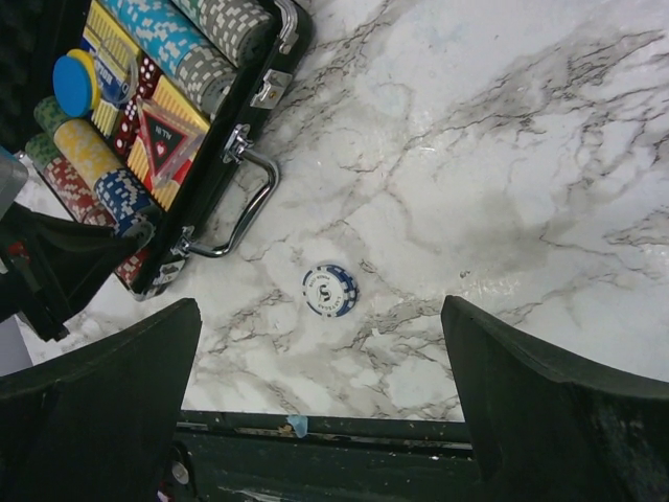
Report the depth value at point (x=193, y=150).
[A] 110.0 cm [B] 206.0 cm [C] 31.4 cm [D] 58.8 cm
C
Report the depth value at point (x=435, y=43).
[A] 24.1 cm [B] 15.1 cm
A
Report the depth value at point (x=56, y=222).
[A] 118.0 cm [B] 59.4 cm [C] 15.1 cm [D] 29.9 cm
D
Report the depth value at point (x=423, y=135).
[A] 45.2 cm [B] 79.4 cm [C] 14.6 cm [D] 25.7 cm
D
